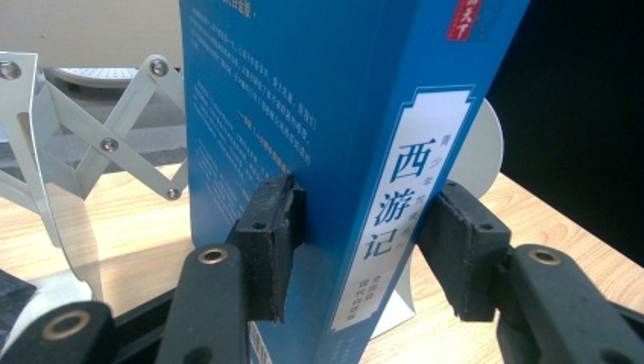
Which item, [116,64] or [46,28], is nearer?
[46,28]

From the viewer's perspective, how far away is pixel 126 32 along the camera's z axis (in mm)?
1162

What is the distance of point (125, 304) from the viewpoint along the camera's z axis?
22.6 centimetres

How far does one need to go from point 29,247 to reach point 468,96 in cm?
31.6

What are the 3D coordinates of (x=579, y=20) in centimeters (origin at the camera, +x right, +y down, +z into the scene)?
(68.0, -42.9, 86.6)

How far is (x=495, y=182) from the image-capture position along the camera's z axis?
45.0cm

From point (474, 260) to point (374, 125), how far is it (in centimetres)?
3.7

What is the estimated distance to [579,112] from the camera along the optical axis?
0.874 m

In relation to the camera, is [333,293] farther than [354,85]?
Yes

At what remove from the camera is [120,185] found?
0.317 m

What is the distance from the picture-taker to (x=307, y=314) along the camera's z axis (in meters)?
0.096

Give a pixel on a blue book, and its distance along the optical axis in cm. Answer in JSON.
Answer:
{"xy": [319, 114], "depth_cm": 7.2}

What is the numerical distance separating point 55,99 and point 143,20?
1216 millimetres

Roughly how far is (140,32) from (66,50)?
0.810ft

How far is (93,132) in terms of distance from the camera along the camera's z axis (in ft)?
0.649

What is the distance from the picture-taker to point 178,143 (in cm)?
149.4

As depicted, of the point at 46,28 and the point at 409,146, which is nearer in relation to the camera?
the point at 409,146

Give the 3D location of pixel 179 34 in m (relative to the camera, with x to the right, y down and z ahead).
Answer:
(-0.541, -0.561, 1.240)
